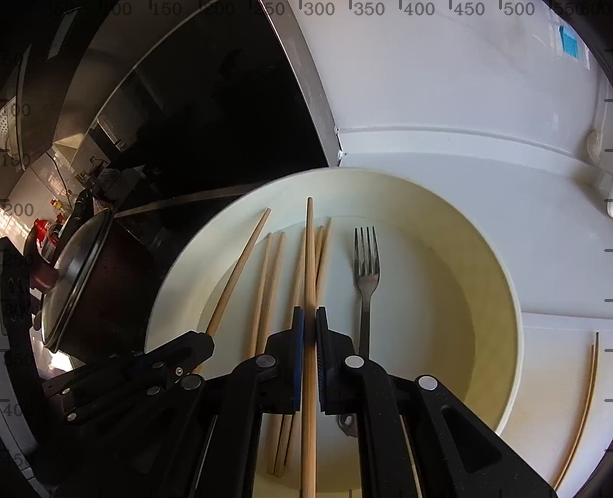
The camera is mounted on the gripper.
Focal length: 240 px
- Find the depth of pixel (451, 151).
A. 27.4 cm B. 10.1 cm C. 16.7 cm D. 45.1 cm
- A
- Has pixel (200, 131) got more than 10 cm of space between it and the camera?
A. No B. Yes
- B
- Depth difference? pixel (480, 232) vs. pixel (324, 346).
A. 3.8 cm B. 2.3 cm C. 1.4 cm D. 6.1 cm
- A
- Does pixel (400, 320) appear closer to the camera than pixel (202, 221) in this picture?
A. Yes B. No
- A
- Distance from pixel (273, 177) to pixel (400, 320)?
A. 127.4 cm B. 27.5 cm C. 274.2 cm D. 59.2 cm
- B
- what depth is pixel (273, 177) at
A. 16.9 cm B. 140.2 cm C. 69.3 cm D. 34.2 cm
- D
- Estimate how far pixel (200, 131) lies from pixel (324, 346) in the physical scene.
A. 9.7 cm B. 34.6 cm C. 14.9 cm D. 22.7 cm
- B
